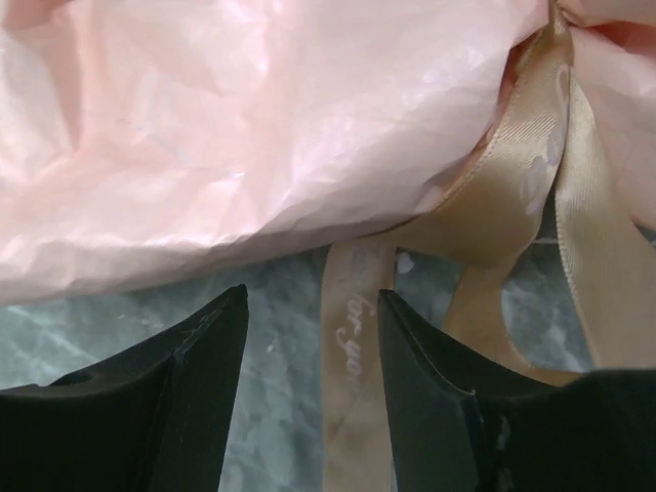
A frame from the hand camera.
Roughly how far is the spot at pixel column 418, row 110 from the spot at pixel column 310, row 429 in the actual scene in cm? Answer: 13.3 centimeters
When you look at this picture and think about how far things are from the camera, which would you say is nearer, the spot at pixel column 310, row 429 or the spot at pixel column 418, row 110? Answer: That would be the spot at pixel column 418, row 110.
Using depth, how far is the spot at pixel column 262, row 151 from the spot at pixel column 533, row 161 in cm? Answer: I get 5.4 centimeters.
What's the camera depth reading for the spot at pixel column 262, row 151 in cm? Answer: The camera is 9.1 centimeters from the spot at pixel column 262, row 151.
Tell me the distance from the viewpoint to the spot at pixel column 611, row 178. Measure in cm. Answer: It's roughly 8.8 centimeters from the lens.
